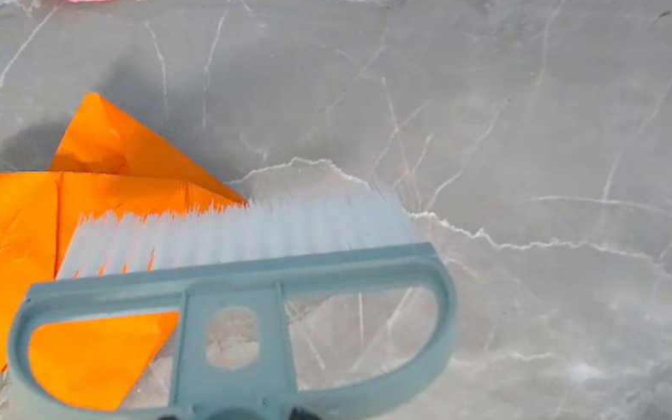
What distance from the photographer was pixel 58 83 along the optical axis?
0.775 ft

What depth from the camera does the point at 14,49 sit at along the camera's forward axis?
9.38 inches

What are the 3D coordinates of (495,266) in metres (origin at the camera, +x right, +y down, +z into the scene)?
(0.055, 0.017, 0.228)

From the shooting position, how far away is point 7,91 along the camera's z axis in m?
0.235

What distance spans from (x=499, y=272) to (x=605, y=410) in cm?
5.0

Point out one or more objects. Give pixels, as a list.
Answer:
- teal white-bristled brush (237, 243)

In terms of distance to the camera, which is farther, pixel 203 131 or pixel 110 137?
pixel 203 131

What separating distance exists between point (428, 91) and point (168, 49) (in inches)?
4.39

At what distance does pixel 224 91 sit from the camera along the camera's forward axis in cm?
23.7

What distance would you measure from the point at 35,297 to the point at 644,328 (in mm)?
198

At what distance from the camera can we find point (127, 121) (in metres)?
0.212

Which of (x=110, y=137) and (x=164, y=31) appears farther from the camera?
(x=164, y=31)

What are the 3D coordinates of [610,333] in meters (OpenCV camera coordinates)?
(0.091, 0.036, 0.226)

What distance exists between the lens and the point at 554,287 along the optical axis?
0.228m

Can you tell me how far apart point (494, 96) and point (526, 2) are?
0.135 feet

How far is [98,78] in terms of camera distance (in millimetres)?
237

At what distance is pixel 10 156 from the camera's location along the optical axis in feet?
0.758
